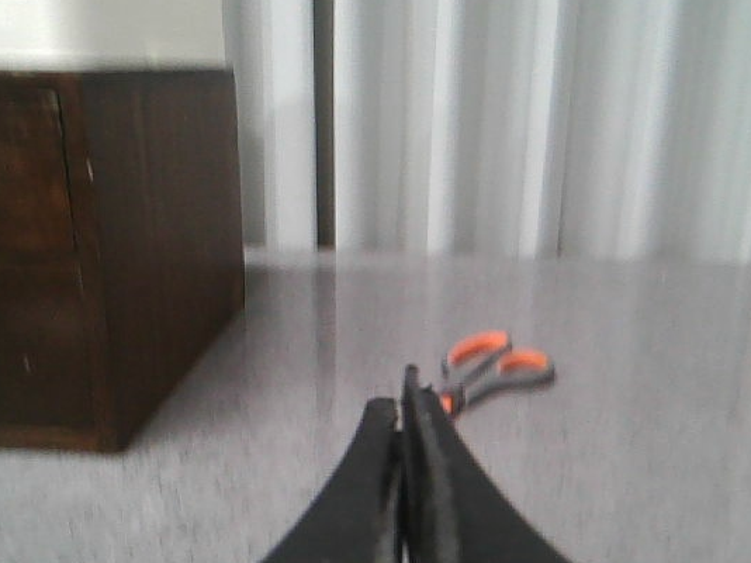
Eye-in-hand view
Query: the drawer at 6,140 or the scissors at 484,365 closer to fingers
Result: drawer
